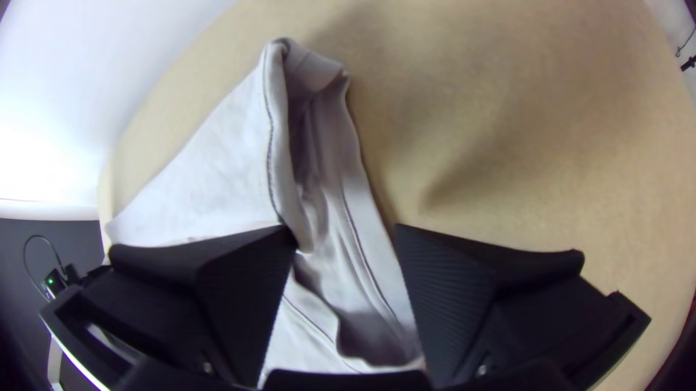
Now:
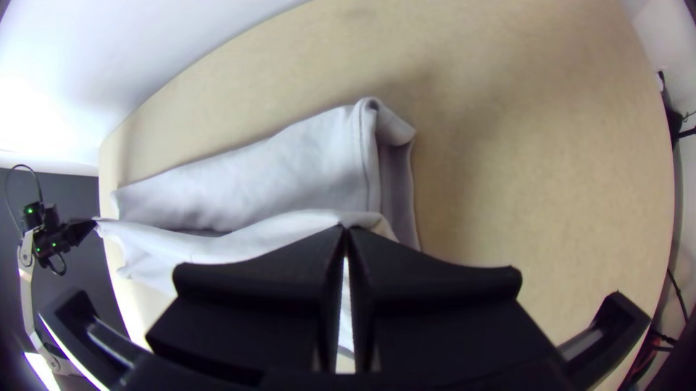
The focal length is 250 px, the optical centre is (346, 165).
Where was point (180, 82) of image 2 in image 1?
[149, 101]
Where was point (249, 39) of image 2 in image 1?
[199, 43]
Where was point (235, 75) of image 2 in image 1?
[189, 78]
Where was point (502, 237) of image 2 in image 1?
[491, 181]
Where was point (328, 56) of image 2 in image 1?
[262, 33]
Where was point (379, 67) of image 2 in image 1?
[309, 27]
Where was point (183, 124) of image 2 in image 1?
[153, 139]
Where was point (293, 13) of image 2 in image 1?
[234, 7]
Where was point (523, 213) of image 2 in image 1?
[512, 144]
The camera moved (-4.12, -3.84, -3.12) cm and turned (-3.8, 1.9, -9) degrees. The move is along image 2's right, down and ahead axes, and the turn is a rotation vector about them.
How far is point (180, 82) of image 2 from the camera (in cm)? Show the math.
In image 1: (149, 101)
Lens distortion: too large to triangulate
Depth ~ 29.3 cm
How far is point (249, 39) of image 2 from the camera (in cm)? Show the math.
In image 1: (199, 43)
Lens distortion: too large to triangulate
Depth ~ 24.2 cm
